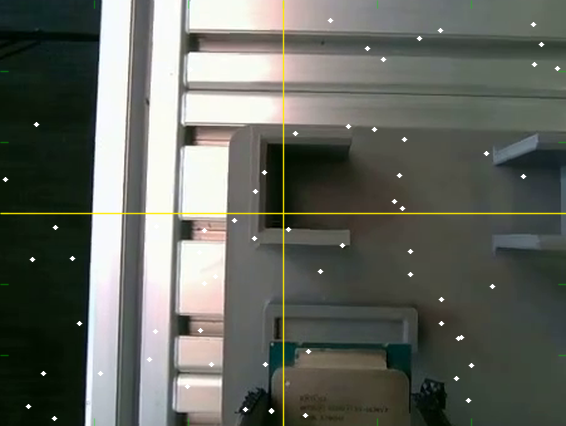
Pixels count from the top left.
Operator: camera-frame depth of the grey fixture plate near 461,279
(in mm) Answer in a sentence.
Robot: Its depth is about 197 mm.
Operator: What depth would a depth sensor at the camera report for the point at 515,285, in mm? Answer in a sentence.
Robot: I'd estimate 196 mm.
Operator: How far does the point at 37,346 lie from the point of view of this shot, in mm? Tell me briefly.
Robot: 1072 mm from the camera.
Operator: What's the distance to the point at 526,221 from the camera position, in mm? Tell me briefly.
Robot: 196 mm or so.
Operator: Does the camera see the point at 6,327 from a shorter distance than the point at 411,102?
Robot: No.
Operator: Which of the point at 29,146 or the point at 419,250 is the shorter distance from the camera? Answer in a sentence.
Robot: That would be the point at 419,250.
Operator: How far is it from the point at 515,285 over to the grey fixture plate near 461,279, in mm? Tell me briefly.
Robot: About 22 mm apart.
